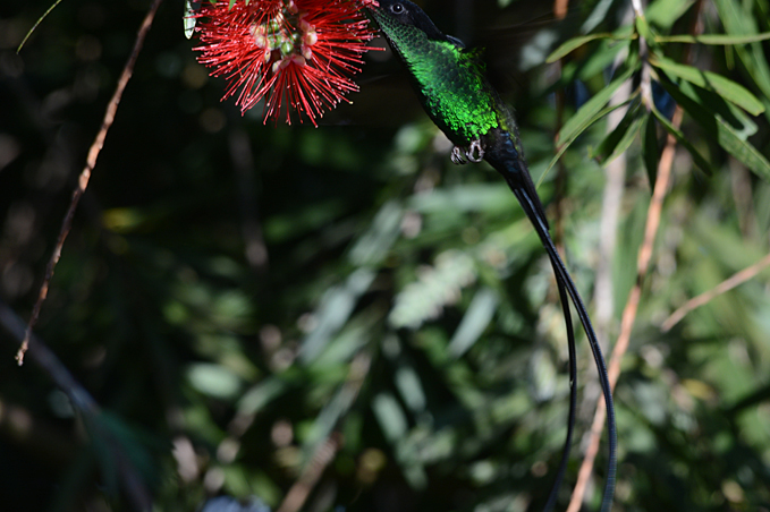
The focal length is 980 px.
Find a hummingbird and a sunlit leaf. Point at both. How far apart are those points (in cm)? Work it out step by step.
Hummingbird: pixel (502, 151), depth ≈ 30.5 cm
Sunlit leaf: pixel (712, 84), depth ≈ 32.2 cm
Difference in the image plane ≈ 7.4 cm
Depth difference = 32.2 - 30.5 = 1.7 cm
Total distance = √(difference in the image plane² + depth difference²) = √(7.4² + 1.7²) = 7.6 cm
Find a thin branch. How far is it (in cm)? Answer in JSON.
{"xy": [101, 142], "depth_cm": 28.1}
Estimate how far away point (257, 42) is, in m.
0.309
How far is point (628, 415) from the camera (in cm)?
49.8
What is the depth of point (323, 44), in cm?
31.1
